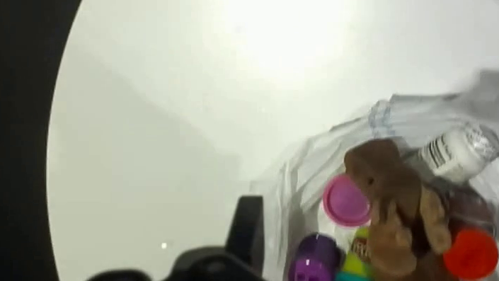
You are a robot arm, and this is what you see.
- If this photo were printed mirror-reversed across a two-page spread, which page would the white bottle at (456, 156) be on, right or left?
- Left
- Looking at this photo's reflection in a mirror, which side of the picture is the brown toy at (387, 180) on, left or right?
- Left
